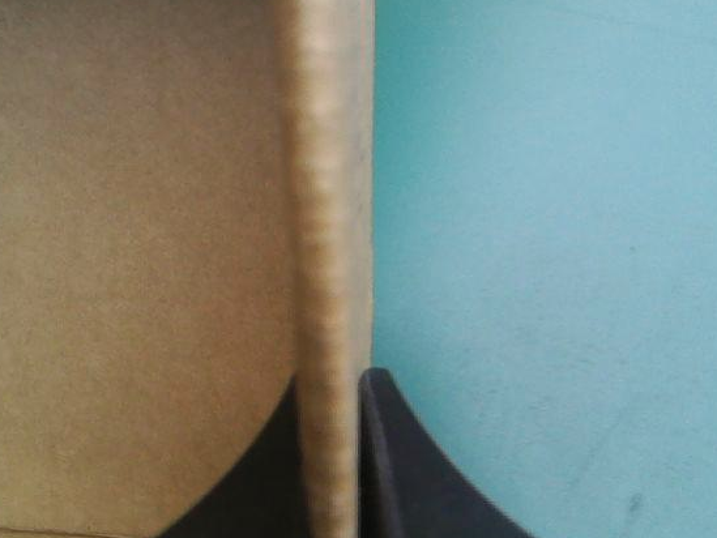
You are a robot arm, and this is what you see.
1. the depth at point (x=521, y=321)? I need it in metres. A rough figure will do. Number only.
0.40
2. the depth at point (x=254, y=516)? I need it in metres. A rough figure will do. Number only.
0.07
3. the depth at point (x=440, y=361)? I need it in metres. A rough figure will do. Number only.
0.39
